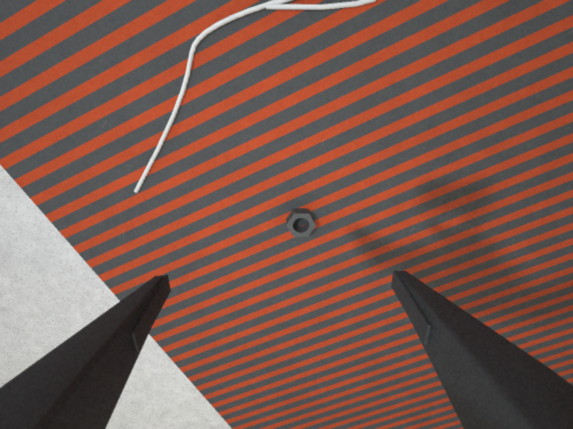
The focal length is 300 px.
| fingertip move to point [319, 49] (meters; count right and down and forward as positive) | [0.04, -0.10, 0.26] |
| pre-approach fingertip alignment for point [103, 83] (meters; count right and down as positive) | [-0.18, -0.07] |
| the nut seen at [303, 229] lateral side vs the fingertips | right |
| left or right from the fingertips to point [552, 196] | right |
